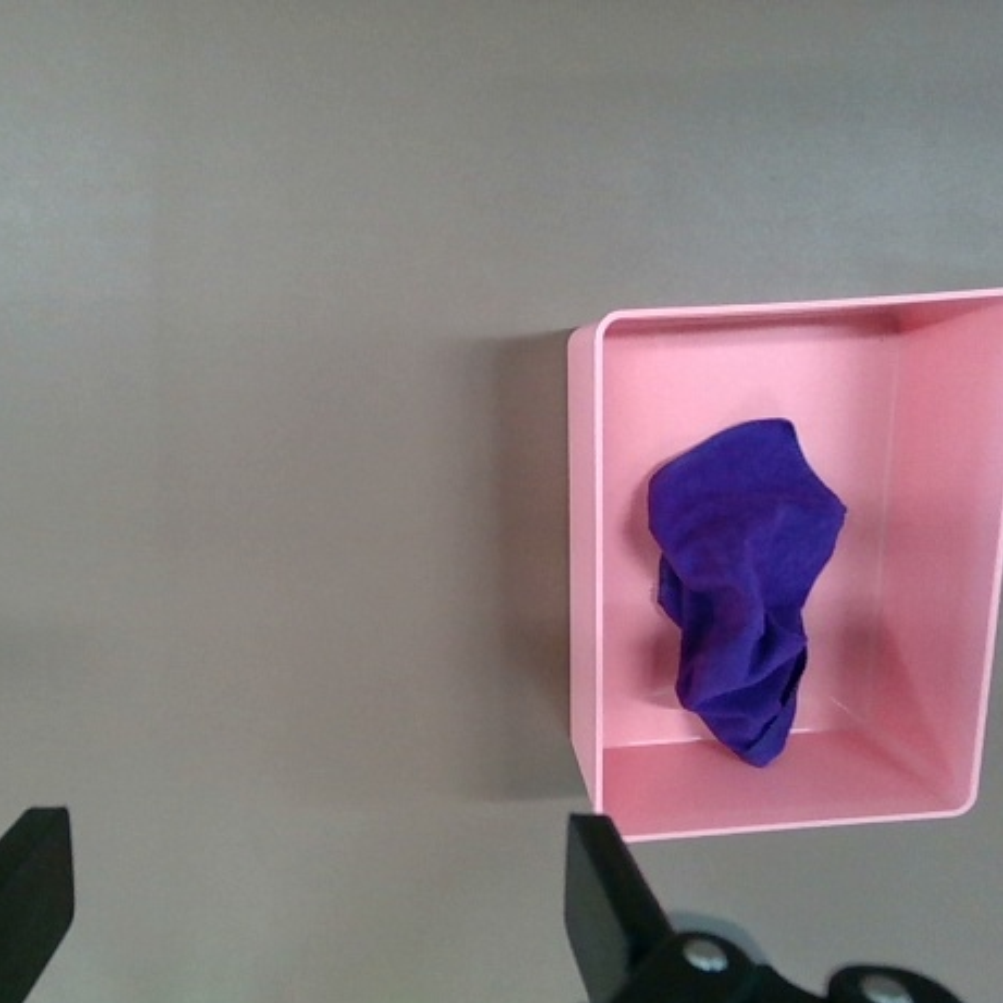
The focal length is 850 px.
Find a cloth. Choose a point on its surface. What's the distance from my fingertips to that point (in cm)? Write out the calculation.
Where the fingertips would meet: pixel (328, 832), depth ~ 16.4 cm
Cloth: pixel (743, 579), depth ~ 52.4 cm
Forward = object depth - fingertip depth = 52.4 - 16.4 = 36.0 cm
Right of the fingertips ~ 23.5 cm
Down from the fingertips ~ -2.6 cm
Distance = sqrt(forward**2 + right**2 + down**2) = sqrt(36.0**2 + 23.5**2 + (-2.6)**2) = 43.1 cm
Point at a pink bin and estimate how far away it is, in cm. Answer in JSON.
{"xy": [586, 566], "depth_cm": 52.3}
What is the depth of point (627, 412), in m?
0.556
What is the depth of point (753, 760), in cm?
57.8
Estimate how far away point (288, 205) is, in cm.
52.1
